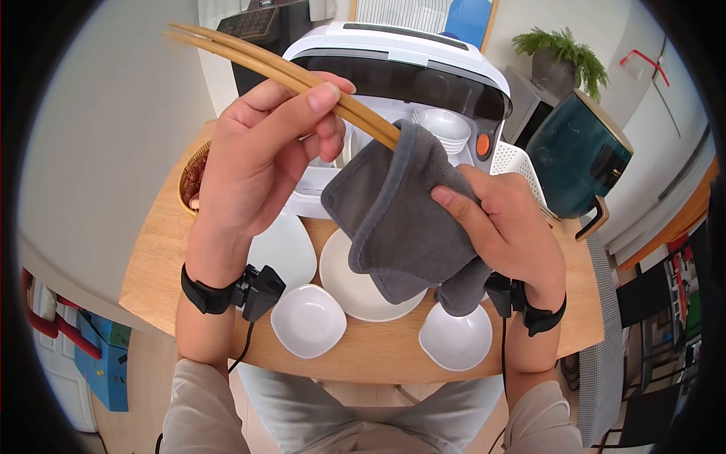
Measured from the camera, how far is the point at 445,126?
0.441 meters

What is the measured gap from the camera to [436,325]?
300mm

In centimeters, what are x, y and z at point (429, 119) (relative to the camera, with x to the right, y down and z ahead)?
(11.8, -23.5, 42.9)

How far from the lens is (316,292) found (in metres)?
0.311

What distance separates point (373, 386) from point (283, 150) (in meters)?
1.065

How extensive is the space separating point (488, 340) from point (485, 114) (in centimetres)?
46.0

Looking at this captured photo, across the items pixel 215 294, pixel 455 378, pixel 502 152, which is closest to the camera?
pixel 215 294

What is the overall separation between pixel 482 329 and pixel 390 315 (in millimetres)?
143

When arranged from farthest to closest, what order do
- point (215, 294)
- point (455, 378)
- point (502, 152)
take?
point (502, 152)
point (455, 378)
point (215, 294)

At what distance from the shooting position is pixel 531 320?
0.186 metres

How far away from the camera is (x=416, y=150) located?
5.07 inches

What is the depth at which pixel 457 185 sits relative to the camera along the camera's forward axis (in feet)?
0.481

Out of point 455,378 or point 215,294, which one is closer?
point 215,294

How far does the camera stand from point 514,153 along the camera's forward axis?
0.458 metres

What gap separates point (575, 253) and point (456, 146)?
16.64 inches

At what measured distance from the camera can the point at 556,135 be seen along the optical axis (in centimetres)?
36.6

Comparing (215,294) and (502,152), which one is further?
(502,152)

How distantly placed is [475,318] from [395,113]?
43.8 cm

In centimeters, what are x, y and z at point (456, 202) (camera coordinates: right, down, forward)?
(6.1, -2.2, 15.8)

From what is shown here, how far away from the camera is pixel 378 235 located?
0.575 feet

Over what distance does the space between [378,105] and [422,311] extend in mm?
435

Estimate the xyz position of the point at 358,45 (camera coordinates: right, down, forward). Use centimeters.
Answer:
(-1.7, -24.7, 23.1)
